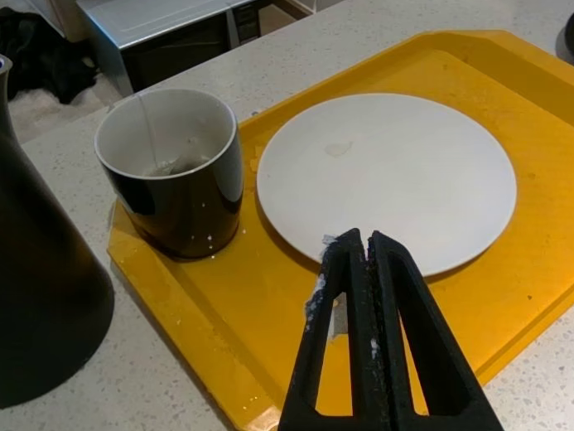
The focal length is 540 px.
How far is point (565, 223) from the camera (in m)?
0.421
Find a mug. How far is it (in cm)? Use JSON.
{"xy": [166, 139], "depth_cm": 38.0}
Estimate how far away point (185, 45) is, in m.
1.683
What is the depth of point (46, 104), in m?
1.824
